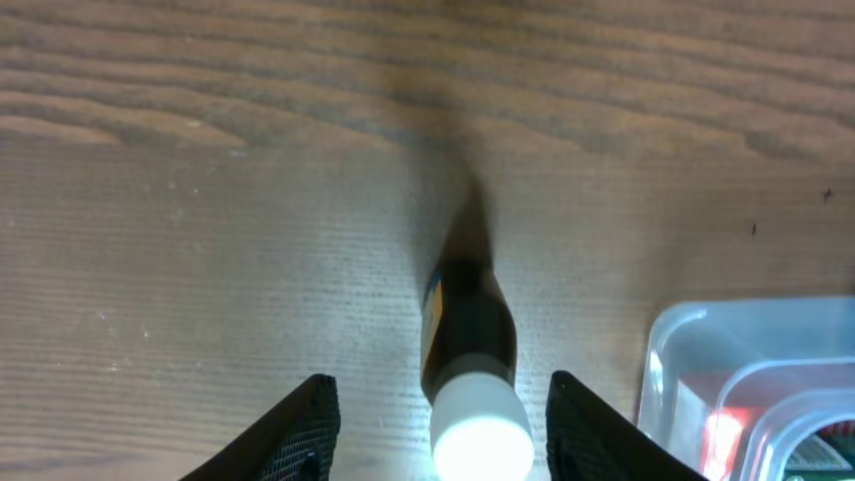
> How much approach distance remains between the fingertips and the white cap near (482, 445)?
1.2 centimetres
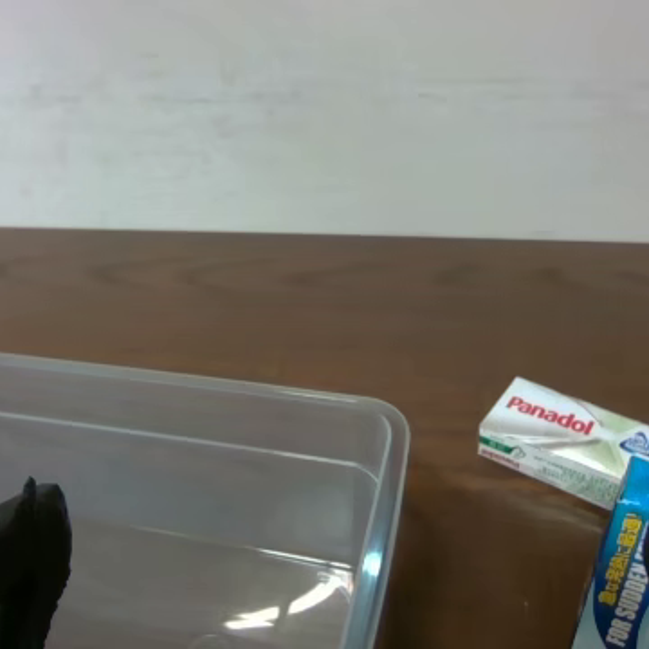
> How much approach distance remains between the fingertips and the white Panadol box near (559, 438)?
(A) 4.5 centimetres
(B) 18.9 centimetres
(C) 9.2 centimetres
B
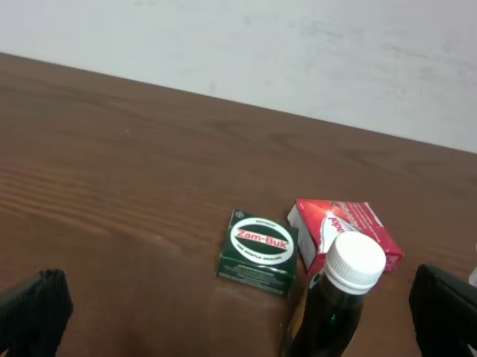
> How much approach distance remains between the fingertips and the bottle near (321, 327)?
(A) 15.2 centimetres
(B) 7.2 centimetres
B
